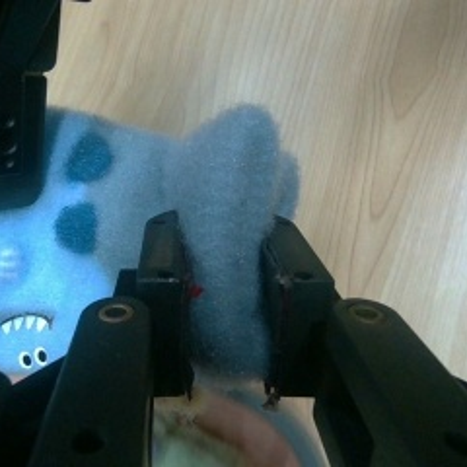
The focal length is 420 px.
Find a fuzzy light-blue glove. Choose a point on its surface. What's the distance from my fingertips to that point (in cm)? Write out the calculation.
Where the fingertips would meet: at (213, 261), depth ≈ 11.4 cm
Fuzzy light-blue glove: at (12, 267), depth ≈ 12.1 cm
Ahead = object depth − fingertip depth = 12.1 − 11.4 = 0.7 cm
Right of the fingertips ≈ -5.7 cm
Down from the fingertips ≈ 0.2 cm
Distance = √(ahead² + right² + down²) = √(0.7² + (-5.7)² + 0.2²) = 5.7 cm
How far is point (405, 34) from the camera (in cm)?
24.1
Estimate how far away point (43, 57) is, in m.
0.09
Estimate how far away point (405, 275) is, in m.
0.21
